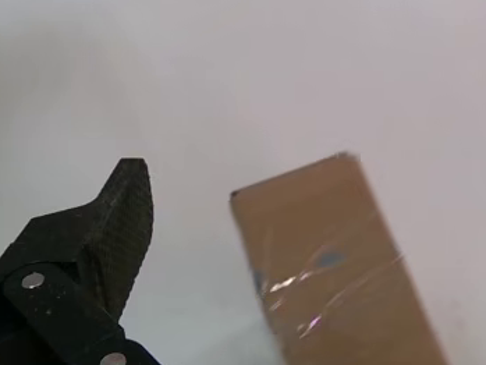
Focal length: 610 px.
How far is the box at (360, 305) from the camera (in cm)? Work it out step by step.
Actual span ≈ 5.0 cm
Endpoints: (277, 342), (412, 283)
Span in the image = √((412 - 277)² + (342 - 283)²) = 147 px
Distance from the camera = focal length × actual span / span in the image = 610 × 5.0 / 147 = 20.7 cm
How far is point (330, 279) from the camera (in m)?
0.21
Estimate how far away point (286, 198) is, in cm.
22.3
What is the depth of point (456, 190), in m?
0.50
